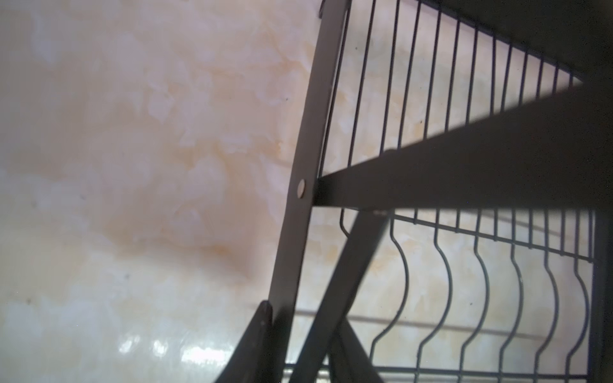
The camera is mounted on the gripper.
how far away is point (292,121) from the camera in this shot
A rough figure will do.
The camera is separated from point (292,121) by 15 centimetres.
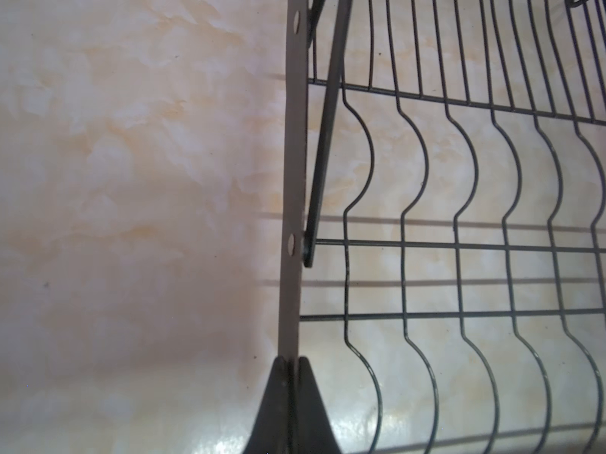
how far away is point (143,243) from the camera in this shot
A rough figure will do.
The camera is separated from point (143,243) by 14 centimetres.
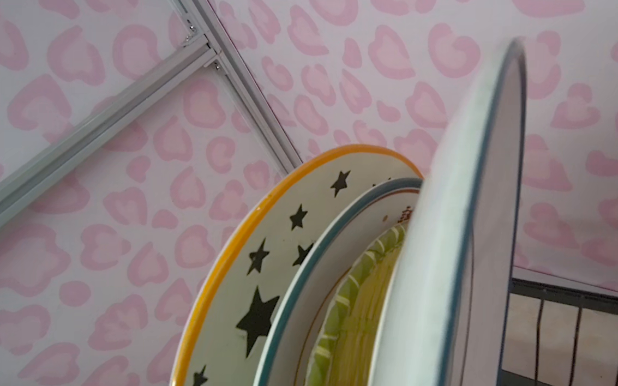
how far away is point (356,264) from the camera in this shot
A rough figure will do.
The camera is separated from point (356,264) by 16 centimetres.
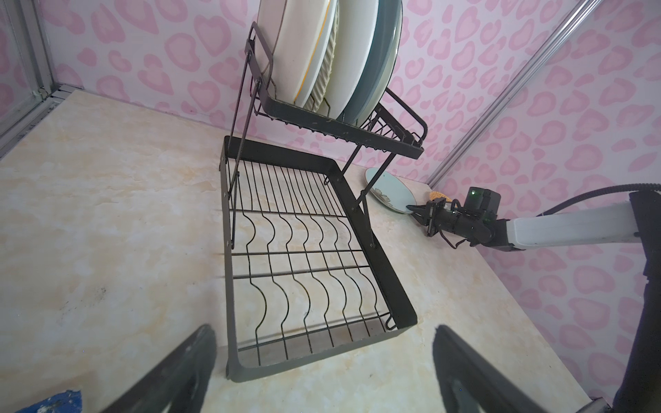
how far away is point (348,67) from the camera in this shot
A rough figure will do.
The camera is separated from point (348,67) by 26 centimetres.
